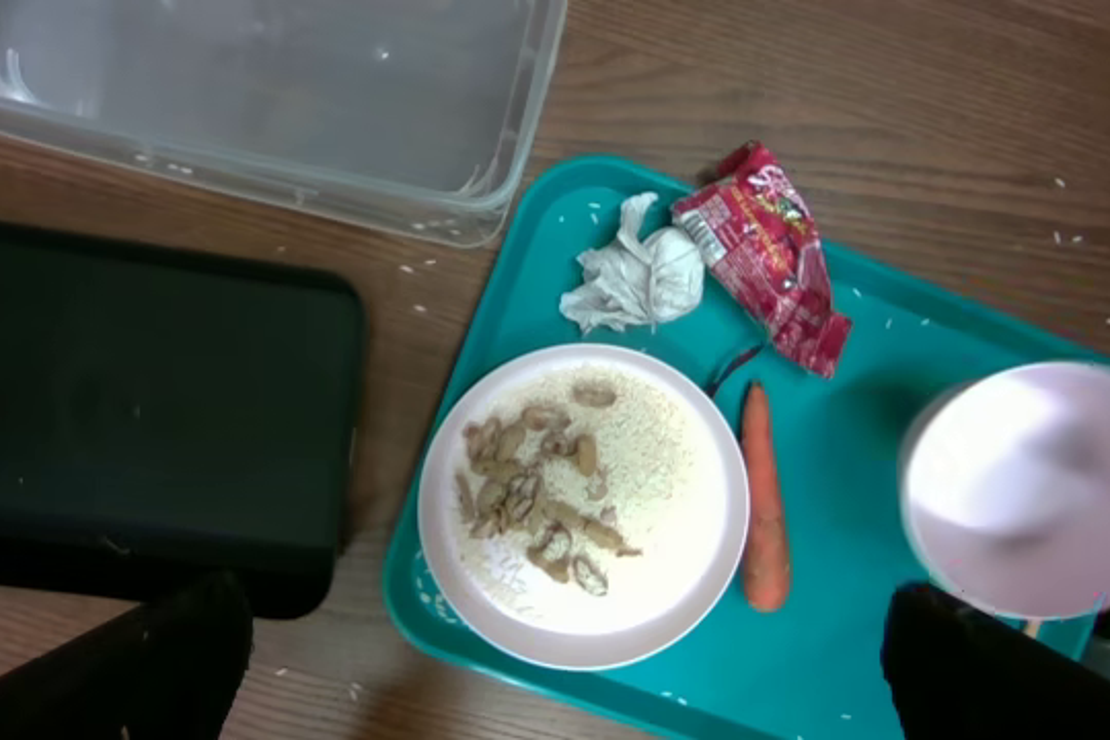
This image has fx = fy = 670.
Input: Would the plate at pixel (605, 648) turn out too wide for fingers spreading to 320 mm? Answer yes or no.
Output: No.
Input: Given the location of the teal tray at pixel (769, 675), what camera-frame translation (left/right, up/down, forward/back) would bring the plate at pixel (605, 648) to it?
Output: 102 mm right, then 25 mm down, then 20 mm forward.
